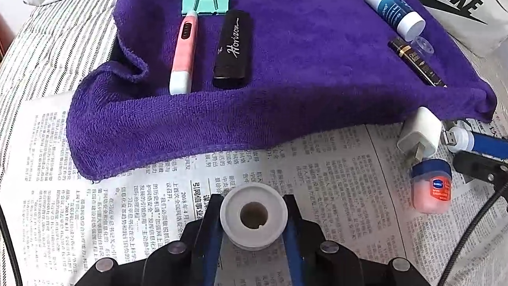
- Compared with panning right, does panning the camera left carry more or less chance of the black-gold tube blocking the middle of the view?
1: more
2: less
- 2
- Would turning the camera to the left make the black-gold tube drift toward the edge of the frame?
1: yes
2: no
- 1
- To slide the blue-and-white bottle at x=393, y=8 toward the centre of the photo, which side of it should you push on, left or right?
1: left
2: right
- 2
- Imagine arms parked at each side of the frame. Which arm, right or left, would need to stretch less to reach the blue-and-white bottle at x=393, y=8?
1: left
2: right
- 2
